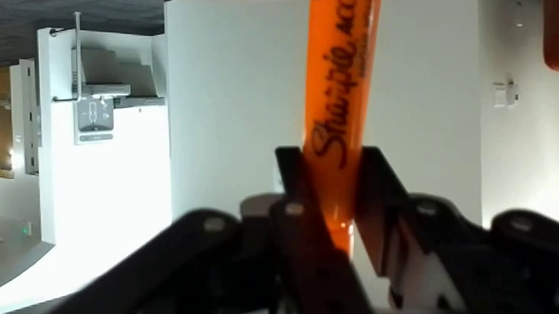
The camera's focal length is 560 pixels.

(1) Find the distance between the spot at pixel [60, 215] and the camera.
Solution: Around 17.2 feet.
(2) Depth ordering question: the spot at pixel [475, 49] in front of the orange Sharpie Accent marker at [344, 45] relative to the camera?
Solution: No.
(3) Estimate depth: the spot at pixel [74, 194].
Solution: Around 17.3 feet.
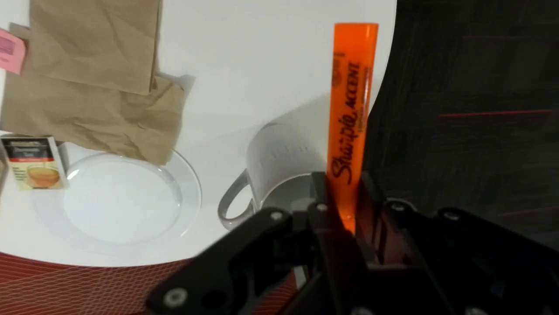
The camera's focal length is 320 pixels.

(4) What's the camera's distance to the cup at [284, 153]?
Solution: Around 1.1 feet.
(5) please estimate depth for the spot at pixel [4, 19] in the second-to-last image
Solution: Around 15.4 feet.
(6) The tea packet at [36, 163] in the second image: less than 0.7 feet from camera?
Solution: No.
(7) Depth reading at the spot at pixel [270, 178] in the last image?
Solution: Around 1.0 feet.
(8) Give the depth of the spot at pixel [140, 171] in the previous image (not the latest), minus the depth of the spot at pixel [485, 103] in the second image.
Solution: 13.6 feet.
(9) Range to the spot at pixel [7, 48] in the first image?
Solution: Around 20.3 feet.
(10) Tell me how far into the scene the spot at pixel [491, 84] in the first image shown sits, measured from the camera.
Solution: Around 10.3 feet.
